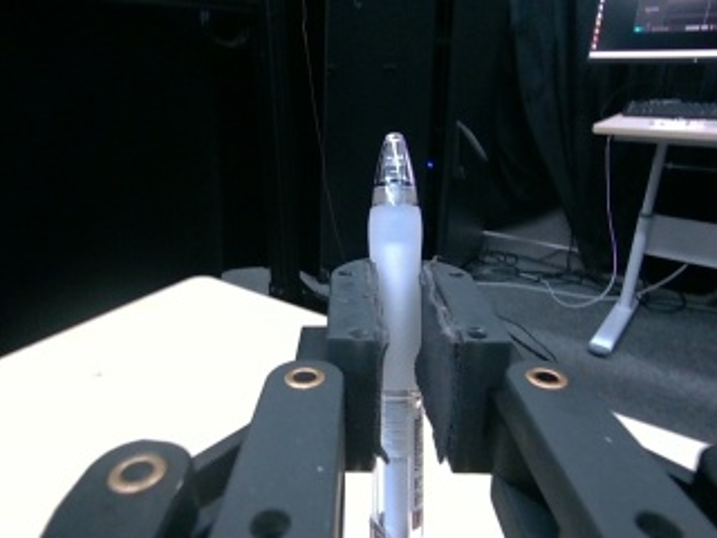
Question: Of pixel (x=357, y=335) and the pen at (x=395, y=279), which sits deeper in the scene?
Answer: The pen at (x=395, y=279).

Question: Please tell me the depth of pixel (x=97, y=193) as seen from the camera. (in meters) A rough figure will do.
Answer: 1.08 meters.

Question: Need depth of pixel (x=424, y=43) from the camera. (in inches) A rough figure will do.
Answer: 61 inches.

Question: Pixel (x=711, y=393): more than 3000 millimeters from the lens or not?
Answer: No.

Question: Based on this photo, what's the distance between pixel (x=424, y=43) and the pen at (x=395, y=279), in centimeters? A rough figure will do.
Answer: 163 centimeters.

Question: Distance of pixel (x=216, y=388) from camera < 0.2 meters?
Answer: No.

